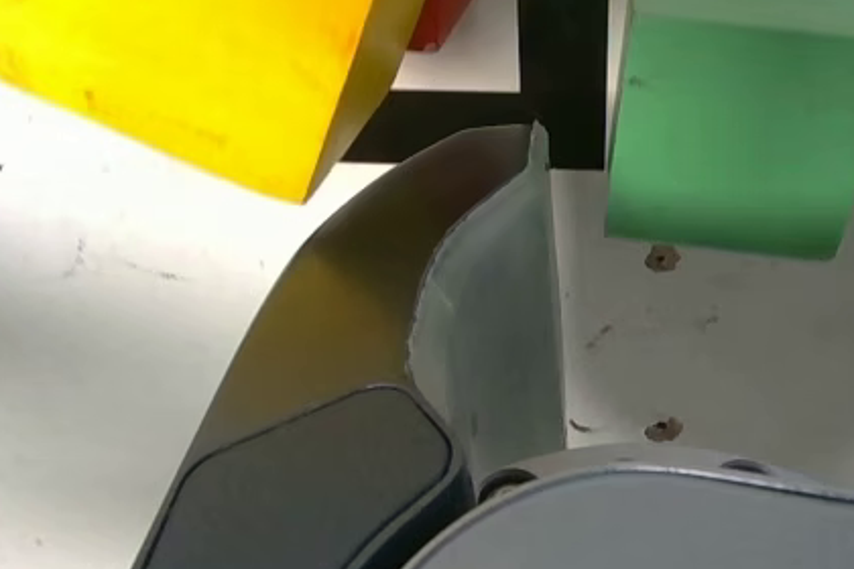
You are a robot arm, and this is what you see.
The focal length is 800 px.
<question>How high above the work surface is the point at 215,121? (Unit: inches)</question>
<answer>~3.2 in.</answer>
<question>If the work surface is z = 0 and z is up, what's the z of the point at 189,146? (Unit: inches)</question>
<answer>~3.2 in.</answer>
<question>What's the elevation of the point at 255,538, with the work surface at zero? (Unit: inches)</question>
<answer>~4.6 in.</answer>
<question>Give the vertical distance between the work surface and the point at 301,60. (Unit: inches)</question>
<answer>~3.2 in.</answer>
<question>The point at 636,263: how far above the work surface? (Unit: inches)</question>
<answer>~0.0 in.</answer>
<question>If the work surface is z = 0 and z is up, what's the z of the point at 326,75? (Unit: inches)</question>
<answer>~3.2 in.</answer>
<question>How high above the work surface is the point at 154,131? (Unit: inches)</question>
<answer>~3.2 in.</answer>
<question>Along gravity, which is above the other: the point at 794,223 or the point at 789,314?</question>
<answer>The point at 794,223.</answer>
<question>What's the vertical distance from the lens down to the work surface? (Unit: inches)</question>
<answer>~6.1 in.</answer>
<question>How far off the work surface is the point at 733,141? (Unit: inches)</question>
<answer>~1.6 in.</answer>
